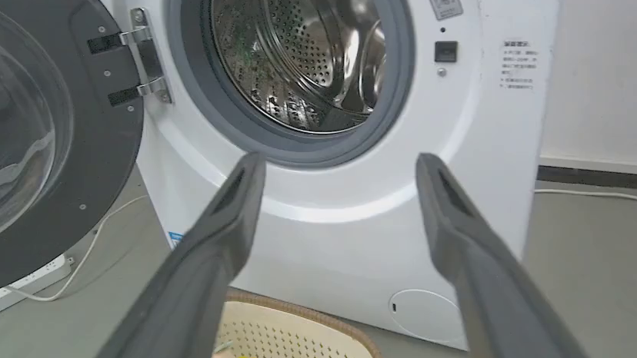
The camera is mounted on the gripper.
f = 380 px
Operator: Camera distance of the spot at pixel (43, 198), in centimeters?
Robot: 50.5 cm
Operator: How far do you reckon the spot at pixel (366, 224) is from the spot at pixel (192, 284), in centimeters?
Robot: 45.8 cm
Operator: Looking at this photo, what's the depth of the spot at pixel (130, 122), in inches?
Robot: 21.2 in
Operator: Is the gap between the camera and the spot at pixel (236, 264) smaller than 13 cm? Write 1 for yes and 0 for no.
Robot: 1
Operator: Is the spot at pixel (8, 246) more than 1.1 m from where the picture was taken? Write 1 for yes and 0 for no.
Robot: 0
